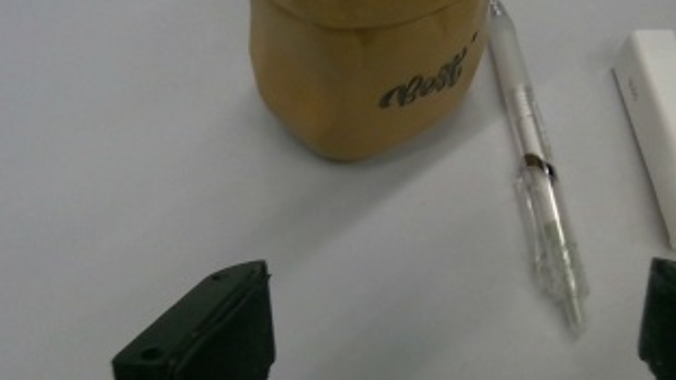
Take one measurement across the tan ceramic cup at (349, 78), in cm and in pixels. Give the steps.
True size: about 7.4 cm
Opposite edges: (255, 78), (469, 78)
Size in the image = 469 - 255 = 214 px
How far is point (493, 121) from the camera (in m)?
0.190
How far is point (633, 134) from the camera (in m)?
0.191
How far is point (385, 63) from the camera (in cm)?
13.6
